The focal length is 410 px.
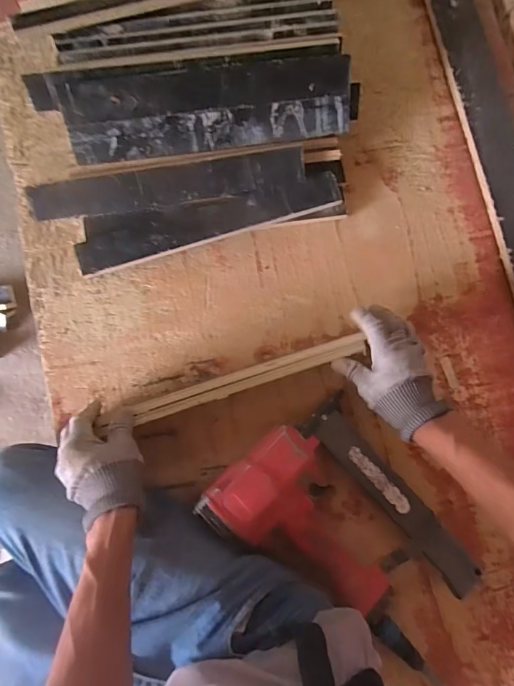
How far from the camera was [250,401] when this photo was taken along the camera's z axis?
572 mm

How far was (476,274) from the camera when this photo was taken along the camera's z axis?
618 millimetres

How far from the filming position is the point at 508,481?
1.256 feet

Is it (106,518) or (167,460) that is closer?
(106,518)

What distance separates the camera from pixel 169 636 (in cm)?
43.2

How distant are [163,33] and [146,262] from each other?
0.301 m

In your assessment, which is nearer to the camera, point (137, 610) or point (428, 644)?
point (137, 610)

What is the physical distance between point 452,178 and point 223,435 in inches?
20.64

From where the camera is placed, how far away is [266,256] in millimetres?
600

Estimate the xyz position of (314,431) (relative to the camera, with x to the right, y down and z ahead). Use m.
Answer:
(0.075, 0.115, 0.534)

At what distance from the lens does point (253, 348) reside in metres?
0.582

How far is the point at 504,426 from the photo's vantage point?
1.963 feet

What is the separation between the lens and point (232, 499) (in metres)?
0.484

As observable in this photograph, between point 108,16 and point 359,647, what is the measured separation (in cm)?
80.5

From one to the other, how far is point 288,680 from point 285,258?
1.598 feet

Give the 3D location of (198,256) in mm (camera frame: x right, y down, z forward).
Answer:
(-85, -125, 595)

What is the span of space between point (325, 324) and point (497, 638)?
49.5 cm

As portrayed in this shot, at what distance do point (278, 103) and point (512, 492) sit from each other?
1.750 feet

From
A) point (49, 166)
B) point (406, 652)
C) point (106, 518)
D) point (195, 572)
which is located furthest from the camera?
point (49, 166)

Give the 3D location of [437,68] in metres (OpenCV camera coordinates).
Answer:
(0.288, -0.440, 0.656)

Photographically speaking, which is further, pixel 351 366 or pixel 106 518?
pixel 351 366

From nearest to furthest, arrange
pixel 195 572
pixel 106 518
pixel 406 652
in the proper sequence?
pixel 106 518
pixel 195 572
pixel 406 652

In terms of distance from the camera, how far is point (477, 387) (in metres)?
0.599
